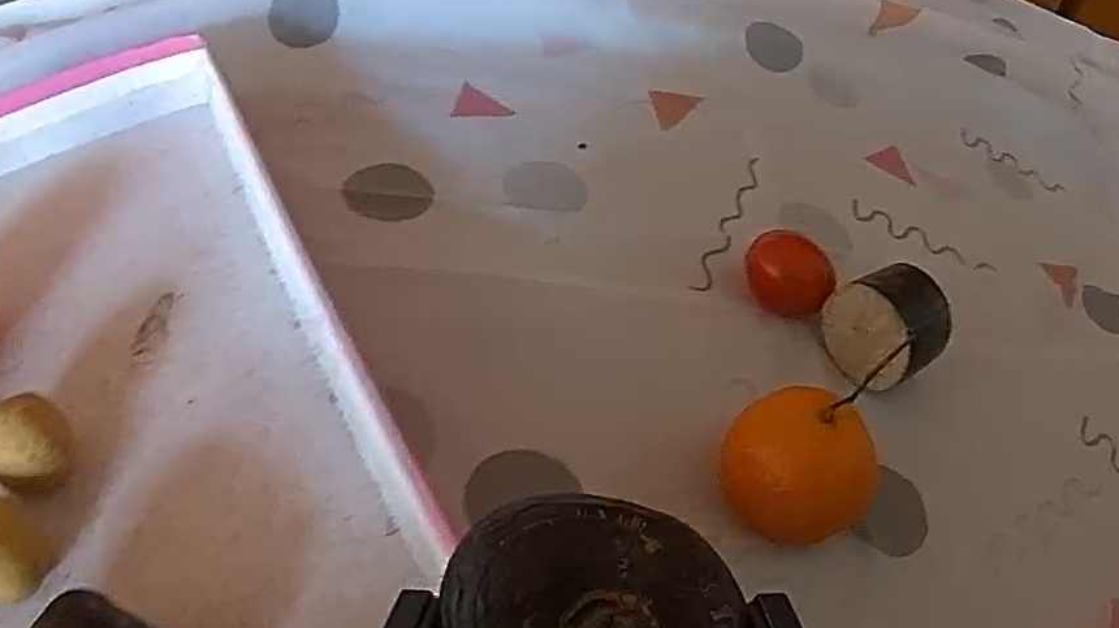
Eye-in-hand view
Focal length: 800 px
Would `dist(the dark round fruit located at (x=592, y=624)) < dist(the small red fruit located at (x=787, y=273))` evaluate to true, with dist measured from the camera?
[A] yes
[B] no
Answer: [A] yes
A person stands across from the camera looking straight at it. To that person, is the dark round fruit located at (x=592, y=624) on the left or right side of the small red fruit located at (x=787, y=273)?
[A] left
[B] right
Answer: [B] right
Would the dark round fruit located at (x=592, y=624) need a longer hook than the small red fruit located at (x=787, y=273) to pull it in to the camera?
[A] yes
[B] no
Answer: [B] no
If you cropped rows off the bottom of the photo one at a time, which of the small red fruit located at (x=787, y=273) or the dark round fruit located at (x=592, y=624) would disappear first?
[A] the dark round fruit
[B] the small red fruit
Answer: [A] the dark round fruit
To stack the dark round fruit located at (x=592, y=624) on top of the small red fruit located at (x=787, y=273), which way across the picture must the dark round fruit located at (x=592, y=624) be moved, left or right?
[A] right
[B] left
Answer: [A] right
